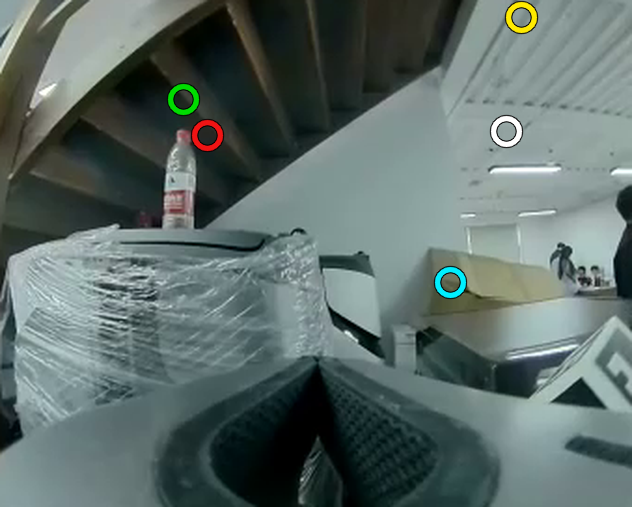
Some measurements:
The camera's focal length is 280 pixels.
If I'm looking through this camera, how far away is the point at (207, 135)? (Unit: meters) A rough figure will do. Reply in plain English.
That's 1.1 m.
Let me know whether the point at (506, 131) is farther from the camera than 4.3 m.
Nope
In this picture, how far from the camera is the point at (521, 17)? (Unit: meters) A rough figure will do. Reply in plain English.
Roughly 1.3 m.
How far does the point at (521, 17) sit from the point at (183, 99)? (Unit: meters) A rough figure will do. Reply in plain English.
Close to 2.2 m.
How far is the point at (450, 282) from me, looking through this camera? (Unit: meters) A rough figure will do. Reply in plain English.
The point at (450, 282) sits about 1.3 m away.
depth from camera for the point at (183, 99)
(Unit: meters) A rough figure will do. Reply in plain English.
Maybe 0.8 m.
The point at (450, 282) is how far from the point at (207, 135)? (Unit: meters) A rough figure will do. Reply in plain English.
That's roughly 1.3 m.
